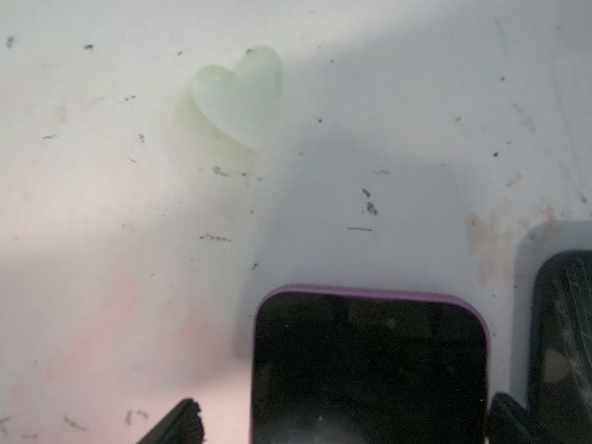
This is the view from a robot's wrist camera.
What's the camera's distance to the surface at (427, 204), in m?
Approx. 0.102 meters.
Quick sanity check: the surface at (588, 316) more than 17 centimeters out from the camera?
No.
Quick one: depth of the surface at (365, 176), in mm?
Approx. 107 millimeters.
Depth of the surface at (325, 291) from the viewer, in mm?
Approx. 100 millimeters.
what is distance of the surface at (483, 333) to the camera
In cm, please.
Approx. 8.7 centimeters.
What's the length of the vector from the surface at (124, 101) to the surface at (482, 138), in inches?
Approx. 5.0 inches.
